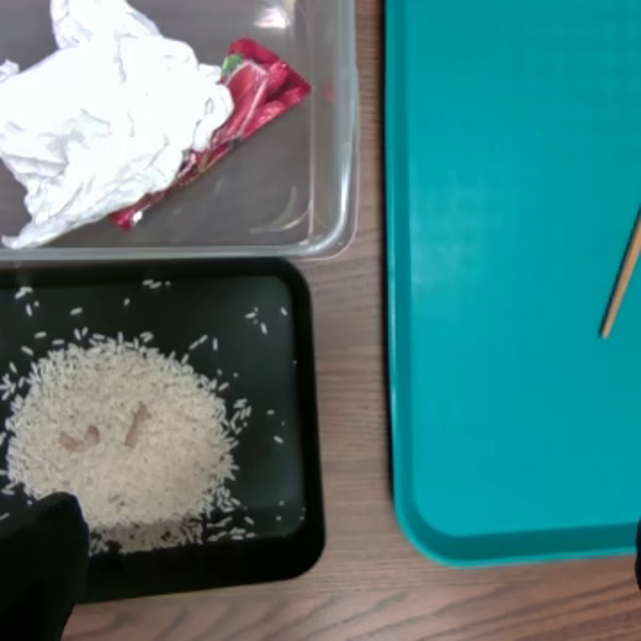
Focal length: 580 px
how far away is the teal tray at pixel (563, 428) from the rice at pixel (143, 465)
Tell me briefly.
About 27.3 cm.
How broad is the rice at pixel (143, 465)? Tell me briefly.
Roughly 13.3 cm.
Guess how far the rice at pixel (143, 465) is from the lens. Tell me briefly.
Around 35.4 cm.
Camera-to-teal tray at pixel (563, 428) range? Tell me briefly.
Approximately 38.9 cm.
